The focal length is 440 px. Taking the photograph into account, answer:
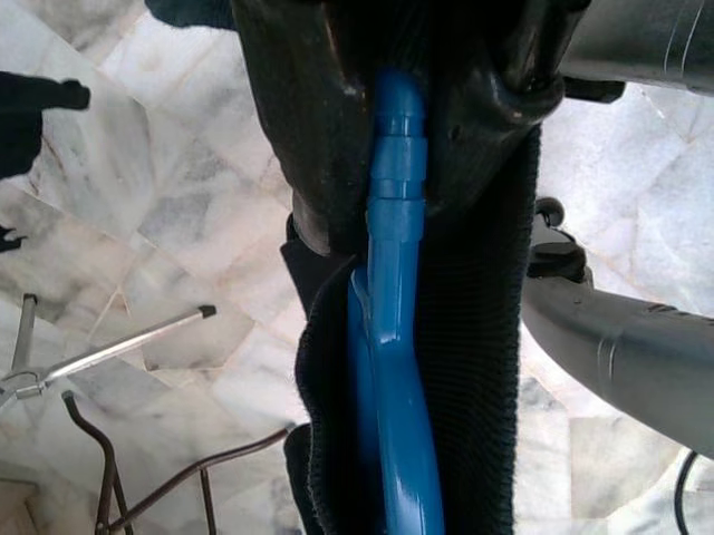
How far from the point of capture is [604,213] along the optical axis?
819mm

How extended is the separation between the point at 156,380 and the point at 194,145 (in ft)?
1.952

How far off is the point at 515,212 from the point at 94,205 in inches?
42.02

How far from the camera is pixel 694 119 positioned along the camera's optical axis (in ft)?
2.446

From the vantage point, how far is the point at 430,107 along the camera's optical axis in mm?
63

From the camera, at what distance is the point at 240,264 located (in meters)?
0.964

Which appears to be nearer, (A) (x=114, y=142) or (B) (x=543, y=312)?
(B) (x=543, y=312)

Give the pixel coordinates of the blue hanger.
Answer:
(393,336)

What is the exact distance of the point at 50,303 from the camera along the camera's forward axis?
3.489 ft

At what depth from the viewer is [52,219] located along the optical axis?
38.45 inches

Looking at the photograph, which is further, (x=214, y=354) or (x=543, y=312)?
(x=214, y=354)

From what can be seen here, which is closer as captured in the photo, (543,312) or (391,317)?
(391,317)

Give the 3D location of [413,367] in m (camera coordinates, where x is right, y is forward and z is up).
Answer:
(0.009, 0.071, -0.015)

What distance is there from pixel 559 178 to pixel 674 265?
0.966 feet

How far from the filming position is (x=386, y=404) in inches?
2.73

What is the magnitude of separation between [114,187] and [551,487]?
1.228 metres

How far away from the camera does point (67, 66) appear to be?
33.50 inches

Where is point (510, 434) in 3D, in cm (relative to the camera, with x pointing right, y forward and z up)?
(2.7, 7.5, -2.7)
